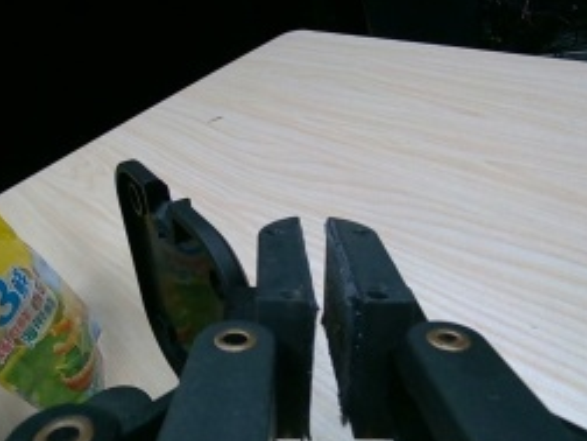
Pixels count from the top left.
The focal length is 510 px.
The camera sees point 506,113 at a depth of 41.4 centimetres.
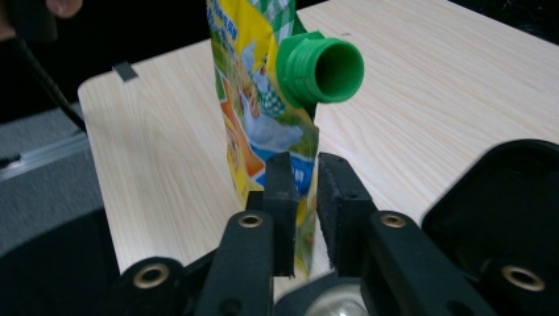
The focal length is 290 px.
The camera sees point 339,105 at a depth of 33.9 centimetres.
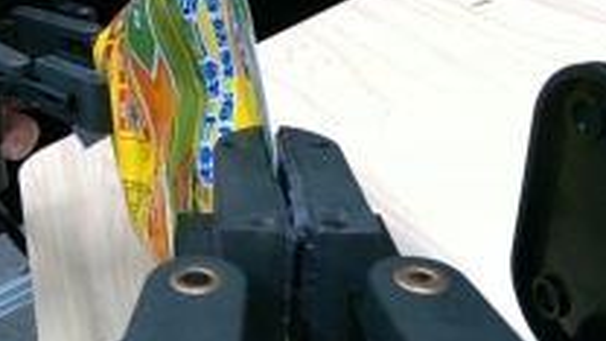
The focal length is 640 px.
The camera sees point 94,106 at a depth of 23.5 centimetres.
